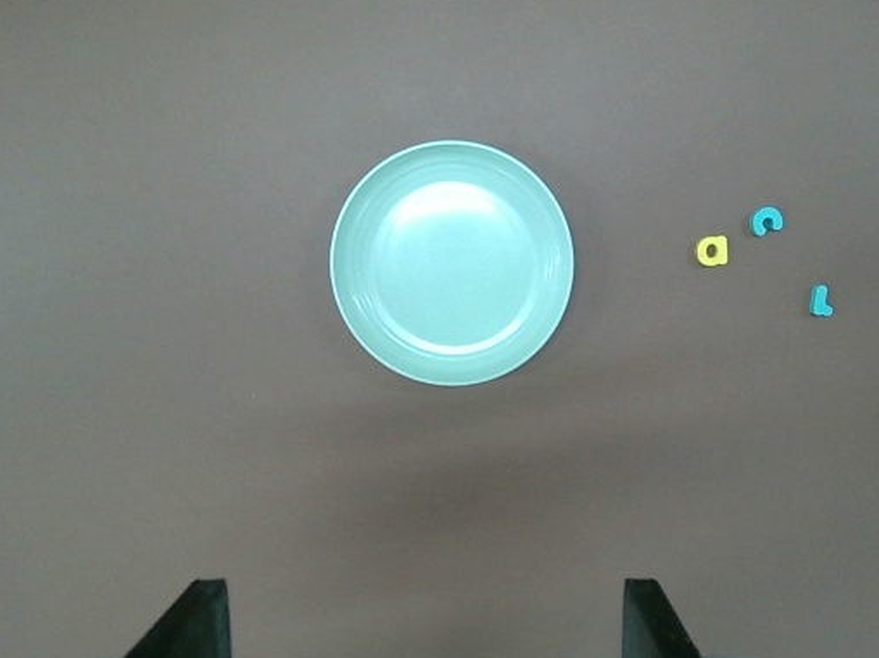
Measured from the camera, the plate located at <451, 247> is 560 millimetres away.
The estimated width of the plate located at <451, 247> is 196 millimetres.
